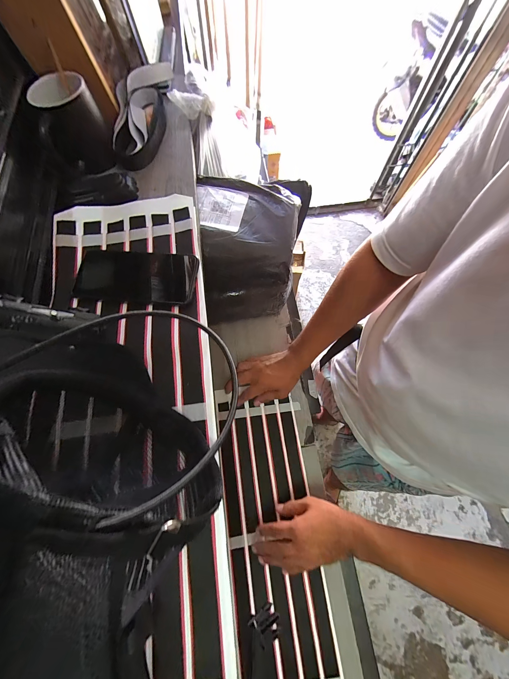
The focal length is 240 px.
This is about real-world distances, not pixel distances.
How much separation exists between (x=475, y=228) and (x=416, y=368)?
145 mm

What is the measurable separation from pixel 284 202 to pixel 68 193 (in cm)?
35.0

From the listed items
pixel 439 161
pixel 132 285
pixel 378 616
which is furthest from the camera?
pixel 439 161

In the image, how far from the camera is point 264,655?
43.5 centimetres

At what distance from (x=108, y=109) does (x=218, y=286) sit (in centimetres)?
34.1

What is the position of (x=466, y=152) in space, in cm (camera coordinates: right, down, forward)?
(19.1, -16.8, 22.0)

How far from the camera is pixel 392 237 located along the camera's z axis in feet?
1.017

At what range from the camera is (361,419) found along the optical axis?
468 millimetres

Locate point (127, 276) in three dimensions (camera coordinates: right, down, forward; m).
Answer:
(-0.176, -0.087, 0.338)

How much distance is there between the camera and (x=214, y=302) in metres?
0.551

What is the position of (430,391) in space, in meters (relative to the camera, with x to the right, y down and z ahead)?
(0.188, 0.055, 0.261)

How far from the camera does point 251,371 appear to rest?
51.6 centimetres

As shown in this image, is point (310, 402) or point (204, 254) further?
point (310, 402)

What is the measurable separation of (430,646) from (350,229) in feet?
7.226

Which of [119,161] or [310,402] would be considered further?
[310,402]

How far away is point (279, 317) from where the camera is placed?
644 millimetres

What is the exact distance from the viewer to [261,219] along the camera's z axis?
42.7cm

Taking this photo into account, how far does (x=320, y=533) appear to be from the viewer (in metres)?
0.394

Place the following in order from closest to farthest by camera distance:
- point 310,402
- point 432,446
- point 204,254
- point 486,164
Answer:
point 486,164 < point 432,446 < point 204,254 < point 310,402

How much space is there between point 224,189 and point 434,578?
26.04 inches

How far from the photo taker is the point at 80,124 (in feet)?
1.244

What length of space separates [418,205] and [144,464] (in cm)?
41.0
